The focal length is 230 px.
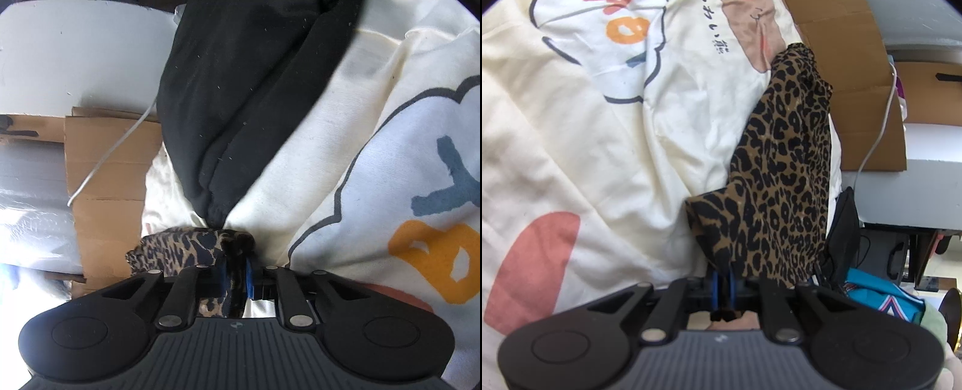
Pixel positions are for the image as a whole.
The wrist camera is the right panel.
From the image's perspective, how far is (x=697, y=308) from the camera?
3.60 inches

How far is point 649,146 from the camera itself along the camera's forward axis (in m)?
0.130

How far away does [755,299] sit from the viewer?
0.092 m

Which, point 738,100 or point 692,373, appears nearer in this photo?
point 692,373

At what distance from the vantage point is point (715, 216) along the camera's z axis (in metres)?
0.140

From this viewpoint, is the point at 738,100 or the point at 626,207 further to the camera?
the point at 738,100

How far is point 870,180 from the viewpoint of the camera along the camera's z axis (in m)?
0.676

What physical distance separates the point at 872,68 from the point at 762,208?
21.66 inches

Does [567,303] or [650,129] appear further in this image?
[650,129]

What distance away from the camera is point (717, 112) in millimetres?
178

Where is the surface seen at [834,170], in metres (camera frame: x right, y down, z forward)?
(0.274, -0.062, 0.498)

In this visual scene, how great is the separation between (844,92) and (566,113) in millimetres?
664

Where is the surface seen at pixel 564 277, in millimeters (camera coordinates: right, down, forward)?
(-83, 42, 90)

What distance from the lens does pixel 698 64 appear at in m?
0.161

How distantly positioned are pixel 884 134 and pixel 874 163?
0.114 meters

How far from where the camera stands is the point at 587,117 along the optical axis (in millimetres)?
100

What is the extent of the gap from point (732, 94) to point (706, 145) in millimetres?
70
